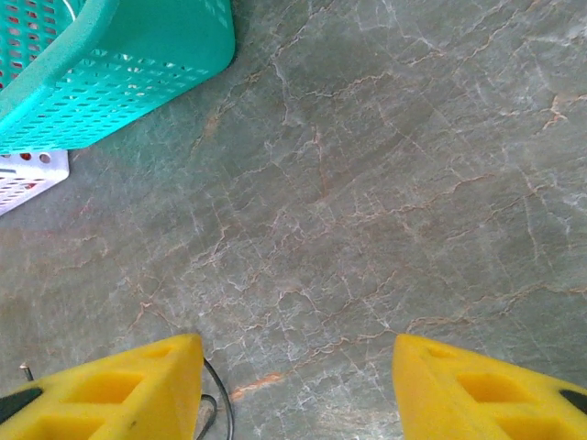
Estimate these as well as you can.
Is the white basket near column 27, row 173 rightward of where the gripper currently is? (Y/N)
N.

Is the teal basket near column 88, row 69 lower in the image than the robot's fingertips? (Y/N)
N.

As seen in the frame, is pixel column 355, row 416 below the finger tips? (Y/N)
Y.

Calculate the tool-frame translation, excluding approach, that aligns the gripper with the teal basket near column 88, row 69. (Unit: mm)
Shift 100 mm left and 62 mm up.

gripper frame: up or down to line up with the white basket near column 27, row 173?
Move down.

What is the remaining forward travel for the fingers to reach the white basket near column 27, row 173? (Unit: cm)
Roughly 22.8 cm.

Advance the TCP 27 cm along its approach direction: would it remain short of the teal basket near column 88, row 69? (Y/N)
N.

